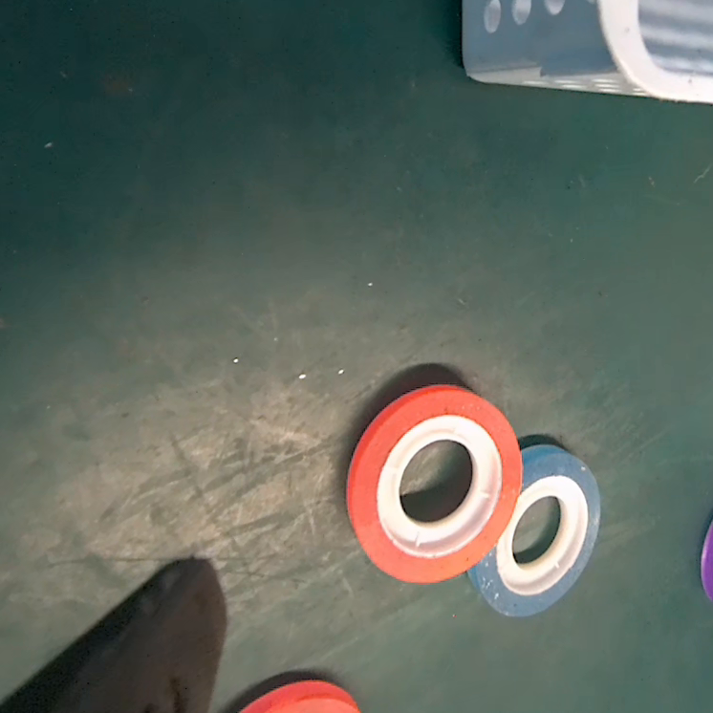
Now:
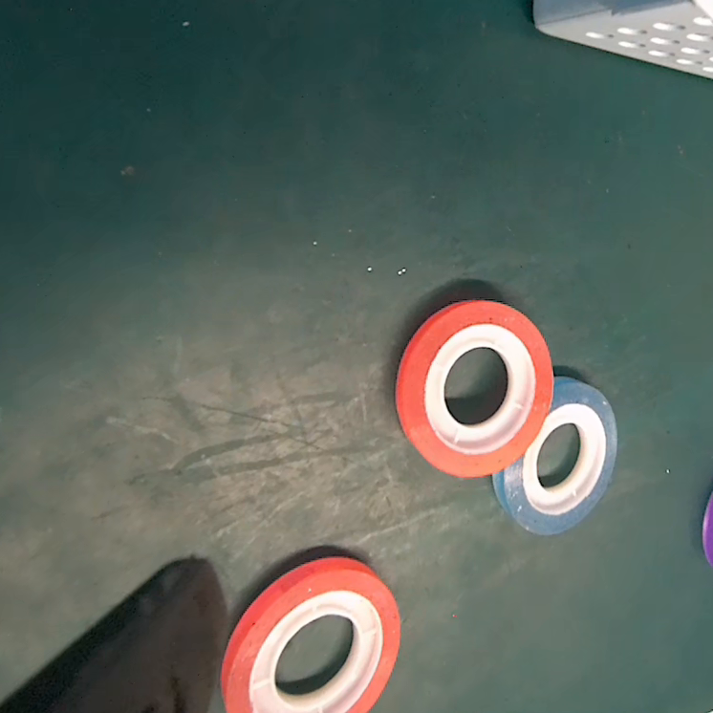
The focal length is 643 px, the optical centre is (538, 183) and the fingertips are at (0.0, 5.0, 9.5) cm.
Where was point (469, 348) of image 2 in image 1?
[425, 443]
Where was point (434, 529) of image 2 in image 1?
[404, 630]
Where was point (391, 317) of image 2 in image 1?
[334, 422]
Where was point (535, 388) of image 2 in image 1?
[502, 474]
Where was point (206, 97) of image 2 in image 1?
[84, 224]
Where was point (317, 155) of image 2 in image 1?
[226, 264]
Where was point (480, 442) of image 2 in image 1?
[445, 540]
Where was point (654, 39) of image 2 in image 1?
[600, 86]
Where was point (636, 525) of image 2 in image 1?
[628, 578]
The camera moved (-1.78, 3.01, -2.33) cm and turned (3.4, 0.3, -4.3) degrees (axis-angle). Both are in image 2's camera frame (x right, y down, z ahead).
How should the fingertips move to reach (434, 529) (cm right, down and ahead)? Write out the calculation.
Match in image 1: (404, 630)
Lens distortion: small
With the camera's turn undone = (404, 630) rotated by (-3.4, -0.3, 4.3) degrees = (358, 677)
Shift in y = 677 − 529 = 148 px
Pixels from centre = 677 − 183 = 494 px
Depth = (focal length × move down − pixels from centre × move ahead) / shift = (643 × 3.01 − 494 × (-2.33)) / 148 = (1935.43 − (-1151.02)) / 148 = 3086.45 / 148 = 20.9 cm
Right of the camera ≈ -3.4 cm
Down from the camera ≈ 10.5 cm
From the fingertips = (right, down, depth) − fingertips = (-3.4, 10.5, 20.9) − (0.0, 5.0, 9.5) = (-3.4, 5.5, 11.4) cm
Between the fingers? no
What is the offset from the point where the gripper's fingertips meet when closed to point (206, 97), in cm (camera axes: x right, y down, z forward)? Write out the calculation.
Match in image 1: (84, 224)
Lens distortion: small
With the camera's turn undone = (84, 224) rotated by (-3.4, -0.3, 4.3) degrees = (74, 228)
Shift in x = 74 − 206 = -132 px
Pixels from centre = 74 − 538 = -464 px
Depth = (focal length × move right − pixels from centre × move ahead) / shift = (643 × (-1.78) − (-464) × (-2.33)) / (-132) = (-1144.54 − 1081.12) / (-132) = -2225.66 / (-132) = 16.9 cm
Right of the camera ≈ -8.8 cm
Down from the camera ≈ -2.1 cm
From the fingertips = (right, down, depth) − fingertips = (-8.8, -2.1, 16.9) − (0.0, 5.0, 9.5) = (-8.8, -7.1, 7.4) cm
Between the fingers? no
